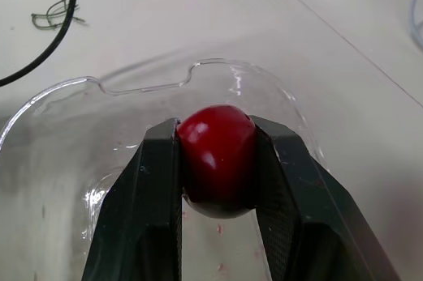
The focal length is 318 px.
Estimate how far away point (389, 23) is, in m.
0.297
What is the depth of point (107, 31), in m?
0.319
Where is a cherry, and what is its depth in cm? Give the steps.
Position in the image: (217, 158)
Opposite edges: (217, 105), (217, 217)
Span in the image = 217 - 105 = 112 px
Actual span: about 3.0 cm
Distance = focal length * actual span / span in the image = 318 * 3.0 / 112 = 8.5 cm
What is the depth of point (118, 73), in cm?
28.4
